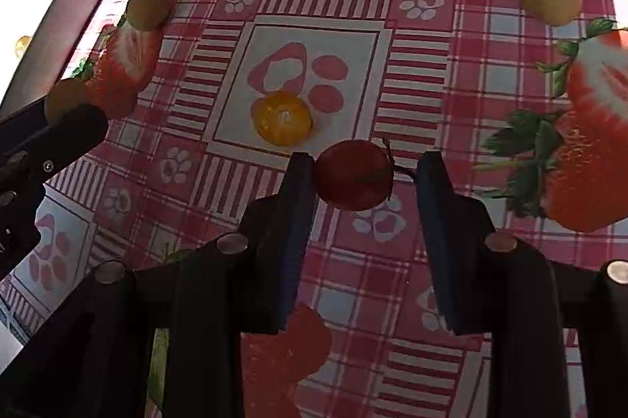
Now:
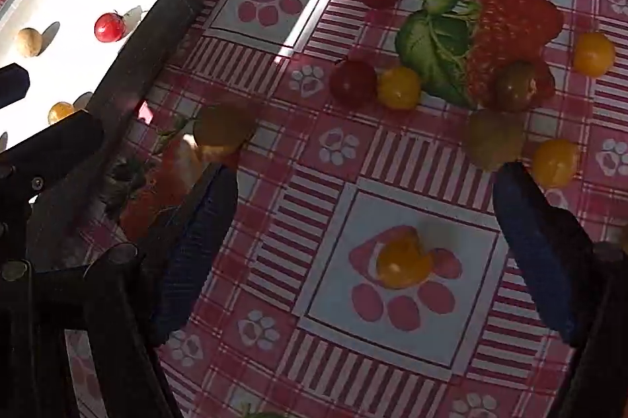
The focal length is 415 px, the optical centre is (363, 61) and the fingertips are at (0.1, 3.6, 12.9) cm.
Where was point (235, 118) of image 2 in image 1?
out of view
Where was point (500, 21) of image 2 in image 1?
out of view
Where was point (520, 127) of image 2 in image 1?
out of view
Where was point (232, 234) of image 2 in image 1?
[155, 89]
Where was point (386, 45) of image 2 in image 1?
out of view
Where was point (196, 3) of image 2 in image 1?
out of view
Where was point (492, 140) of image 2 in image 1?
out of view
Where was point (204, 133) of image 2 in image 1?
[132, 17]
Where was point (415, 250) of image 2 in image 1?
[304, 61]
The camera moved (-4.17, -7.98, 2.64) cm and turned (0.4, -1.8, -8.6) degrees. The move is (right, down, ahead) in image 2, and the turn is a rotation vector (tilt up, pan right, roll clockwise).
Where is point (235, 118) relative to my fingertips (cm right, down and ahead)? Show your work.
Match in image 1: out of view, so can't triangulate
Depth: about 18.9 cm
Right of the camera: about -6.0 cm
Down from the camera: about 2.7 cm
From the fingertips = (right, down, depth) - fingertips = (-6.0, 2.7, 18.9) - (0.1, 3.6, 12.9) = (-6.1, -0.9, 6.0) cm
Is that point where the fingertips would close? no
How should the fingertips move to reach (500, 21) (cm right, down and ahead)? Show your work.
Match in image 1: out of view, so can't triangulate
Depth: about 20.7 cm
Right of the camera: about 7.2 cm
Down from the camera: about -2.1 cm
From the fingertips = (right, down, depth) - fingertips = (7.2, -2.1, 20.7) - (0.1, 3.6, 12.9) = (7.1, -5.7, 7.8) cm
Is that point where the fingertips would close? no
